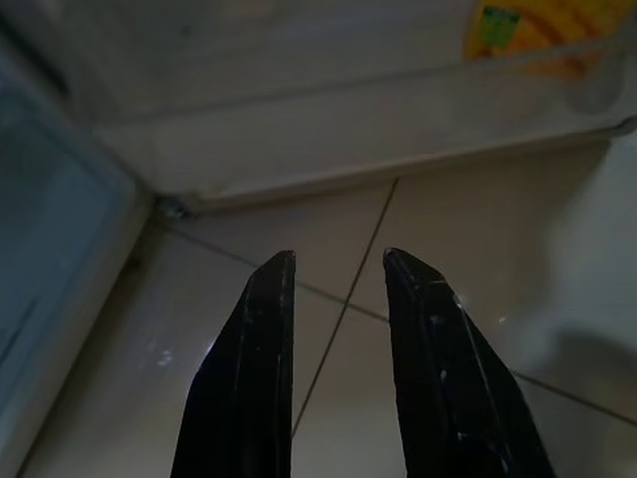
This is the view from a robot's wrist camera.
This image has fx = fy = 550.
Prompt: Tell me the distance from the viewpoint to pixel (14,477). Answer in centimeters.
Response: 61.3 cm

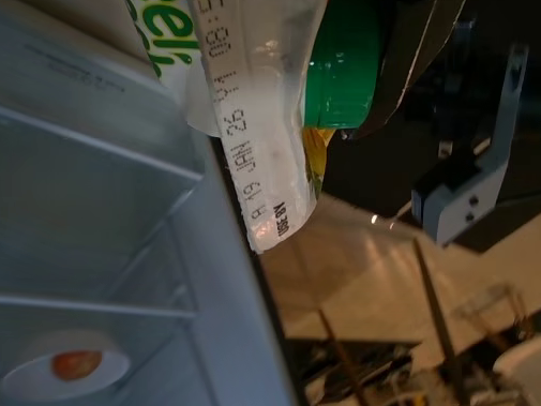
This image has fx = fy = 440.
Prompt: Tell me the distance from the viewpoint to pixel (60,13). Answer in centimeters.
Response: 43.1 cm

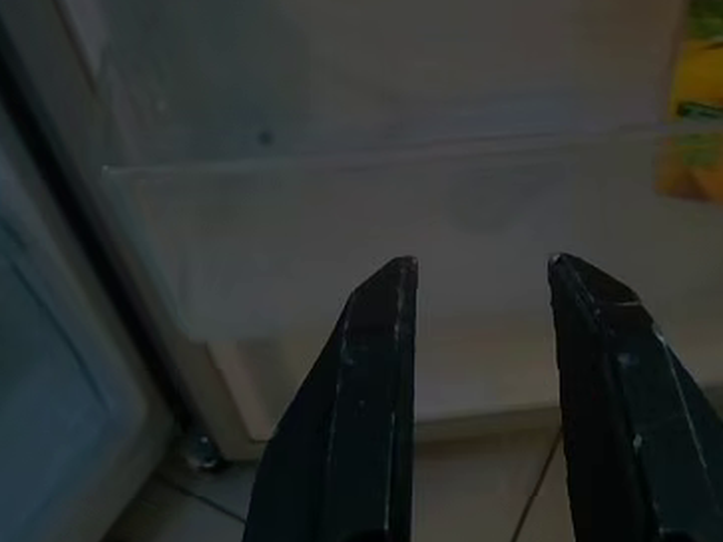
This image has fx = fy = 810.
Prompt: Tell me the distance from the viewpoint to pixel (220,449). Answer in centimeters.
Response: 59.7 cm

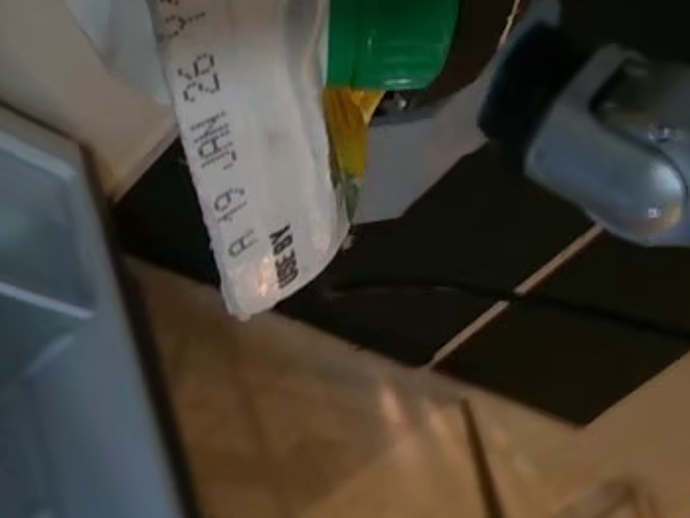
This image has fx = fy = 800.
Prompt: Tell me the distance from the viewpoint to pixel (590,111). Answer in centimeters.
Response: 36.0 cm

